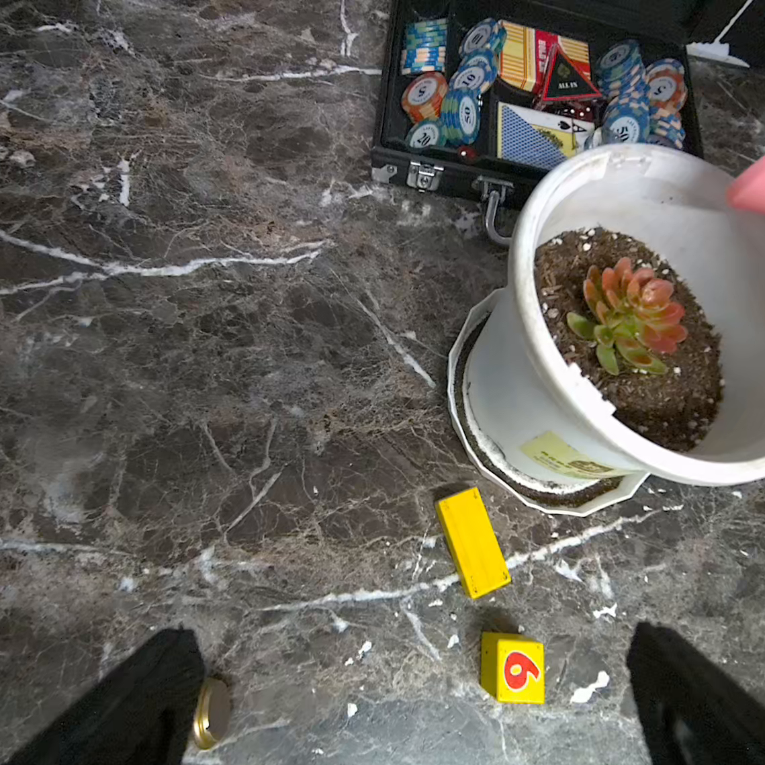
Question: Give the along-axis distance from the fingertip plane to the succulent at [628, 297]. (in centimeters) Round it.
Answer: About 17 cm

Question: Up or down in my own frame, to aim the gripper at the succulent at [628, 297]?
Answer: Up

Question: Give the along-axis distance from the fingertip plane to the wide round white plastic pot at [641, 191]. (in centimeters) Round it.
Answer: About 21 cm

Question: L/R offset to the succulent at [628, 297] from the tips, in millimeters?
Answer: 114 mm to the right

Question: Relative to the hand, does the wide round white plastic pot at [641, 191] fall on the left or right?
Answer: Right

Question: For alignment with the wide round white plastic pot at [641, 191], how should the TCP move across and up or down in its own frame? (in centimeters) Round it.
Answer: 13 cm to the right; 7 cm up

